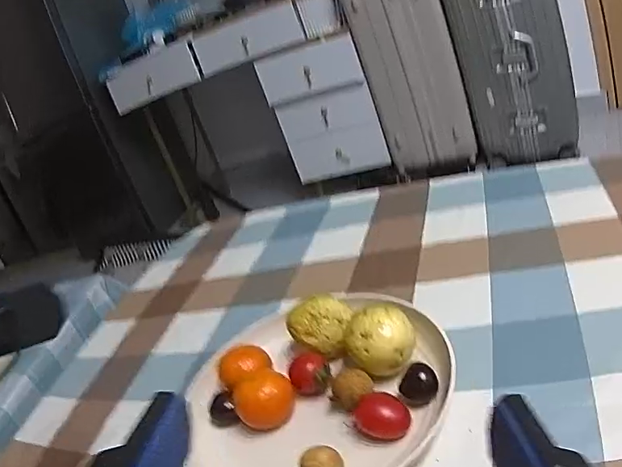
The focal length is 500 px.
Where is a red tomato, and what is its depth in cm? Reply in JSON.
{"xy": [381, 414], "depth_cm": 28.8}
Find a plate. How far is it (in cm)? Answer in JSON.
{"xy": [237, 466], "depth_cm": 31.5}
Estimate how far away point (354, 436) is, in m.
0.309
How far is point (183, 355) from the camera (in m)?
0.454
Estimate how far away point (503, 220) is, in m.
0.473
